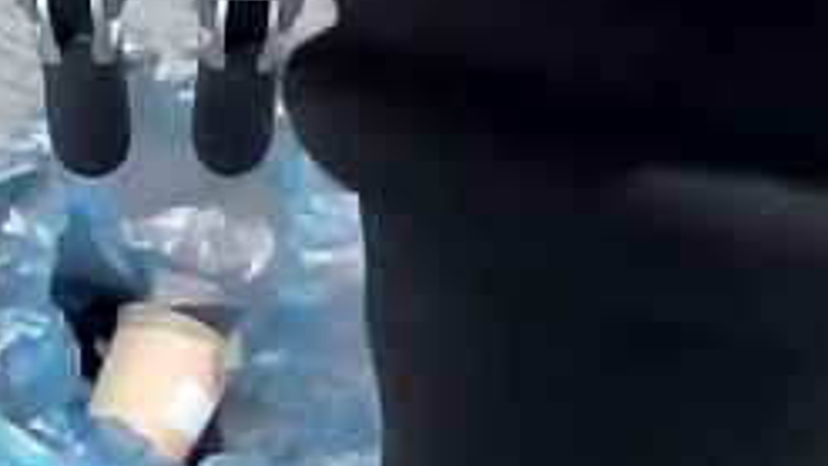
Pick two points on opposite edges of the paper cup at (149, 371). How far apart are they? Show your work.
True size ≈ 7.2 cm
Edge pixels: (108, 351), (216, 405)
Apparent size = √((216 − 108)² + (405 − 351)²) = 121 px
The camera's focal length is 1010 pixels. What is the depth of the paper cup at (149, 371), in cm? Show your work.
Depth = focal length × true size ÷ apparent size = 1010 × 7.2 ÷ 121 = 60.1 cm
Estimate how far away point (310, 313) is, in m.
0.484
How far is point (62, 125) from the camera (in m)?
0.180
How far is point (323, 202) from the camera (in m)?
0.449
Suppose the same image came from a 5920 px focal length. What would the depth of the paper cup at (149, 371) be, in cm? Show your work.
Depth = focal length × true size ÷ apparent size = 5920 × 7.2 ÷ 121 = 352.3 cm
